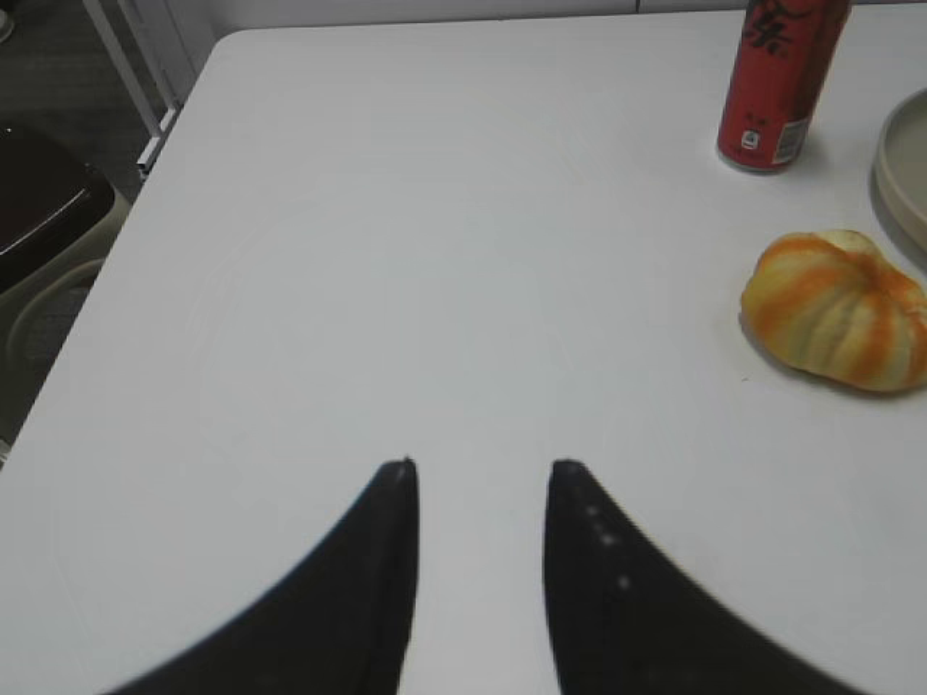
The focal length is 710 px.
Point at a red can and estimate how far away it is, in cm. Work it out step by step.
Position in the image: (775, 80)
Edges: (733, 71), (820, 91)
Size in the image = √((820 − 733)² + (91 − 71)²) = 89 px
Physical size ≈ 5.1 cm
Depth = focal length × physical size ÷ size in the image = 710 × 5.1 ÷ 89 = 40.7 cm
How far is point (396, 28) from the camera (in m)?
0.62
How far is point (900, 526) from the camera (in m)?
0.32
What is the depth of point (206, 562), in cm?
34.3
